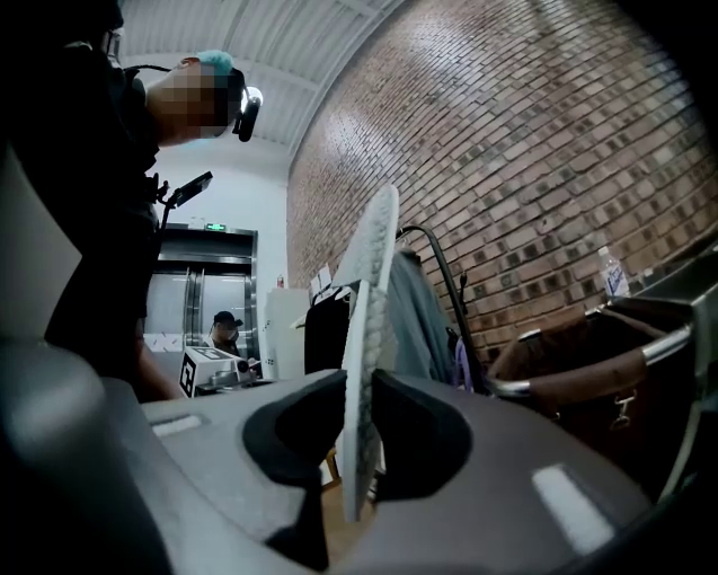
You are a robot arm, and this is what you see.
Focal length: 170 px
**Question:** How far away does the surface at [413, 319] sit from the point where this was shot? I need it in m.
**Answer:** About 0.352 metres.

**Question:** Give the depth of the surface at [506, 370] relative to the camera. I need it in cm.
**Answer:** About 26.4 centimetres.

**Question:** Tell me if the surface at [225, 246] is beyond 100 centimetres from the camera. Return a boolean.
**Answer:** True

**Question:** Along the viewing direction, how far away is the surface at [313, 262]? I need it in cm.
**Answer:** About 185.7 centimetres.

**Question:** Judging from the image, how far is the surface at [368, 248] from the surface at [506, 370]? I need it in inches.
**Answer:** About 15.1 inches.

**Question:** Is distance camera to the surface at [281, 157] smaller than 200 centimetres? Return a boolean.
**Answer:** False

